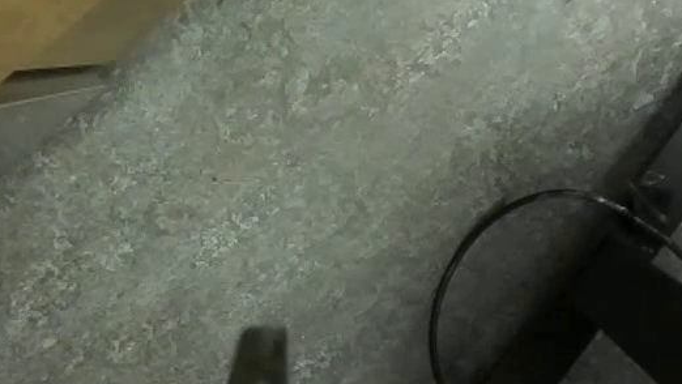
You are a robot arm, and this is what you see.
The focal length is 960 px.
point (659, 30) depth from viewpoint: 109.5 cm
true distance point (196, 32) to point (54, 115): 18.0 cm
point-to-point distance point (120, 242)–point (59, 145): 12.9 cm
